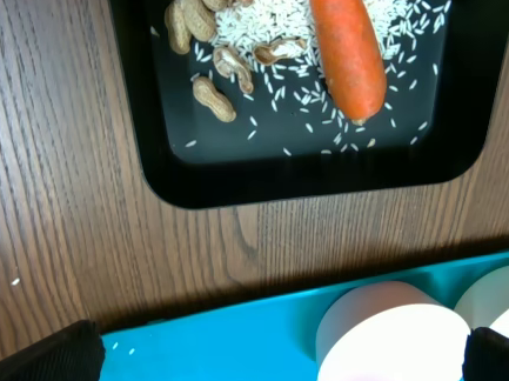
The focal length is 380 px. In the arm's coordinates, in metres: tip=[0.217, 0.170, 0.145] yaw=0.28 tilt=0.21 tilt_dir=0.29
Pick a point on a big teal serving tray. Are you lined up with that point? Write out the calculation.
Big teal serving tray: at (212, 346)
Going straight down, the gripper lands at: (230, 154)
Error right in the image ≈ -0.021 m
Error up in the image ≈ -0.152 m
Image right, in the arm's axes = (cos(yaw), sin(yaw)) = (cos(0.28), sin(0.28)) = (0.961, 0.276)
Image up, in the arm's axes = (-sin(yaw), cos(yaw)) = (-0.276, 0.961)
Move = error right * image right + error up * image up = -0.021 * (0.961, 0.276) + (-0.152) * (-0.276, 0.961) = (0.022, -0.152) m
New position = tip + move = (0.217, 0.170) + (0.022, -0.152) = (0.239, 0.018) m
Length of the move = sqrt(0.022^2 + (-0.152)^2) = 0.154 m
Lined up (within 0.02 m)? 0.154 >= 0.02, so no
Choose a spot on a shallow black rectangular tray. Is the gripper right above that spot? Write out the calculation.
Shallow black rectangular tray: at (307, 187)
Going straight down, the gripper lands at: (230, 154)
Error right in the image ≈ 0.041 m
Error up in the image ≈ -0.013 m
Image right, in the arm's axes = (cos(yaw), sin(yaw)) = (cos(0.28), sin(0.28)) = (0.961, 0.276)
Image up, in the arm's axes = (-sin(yaw), cos(yaw)) = (-0.276, 0.961)
Move = error right * image right + error up * image up = 0.041 * (0.961, 0.276) + (-0.013) * (-0.276, 0.961) = (0.043, -0.001) m
New position = tip + move = (0.217, 0.170) + (0.043, -0.001) = (0.260, 0.169) m
Length of the move = sqrt(0.043^2 + (-0.001)^2) = 0.043 m
Lined up (within 0.02 m)? 0.043 >= 0.02, so no
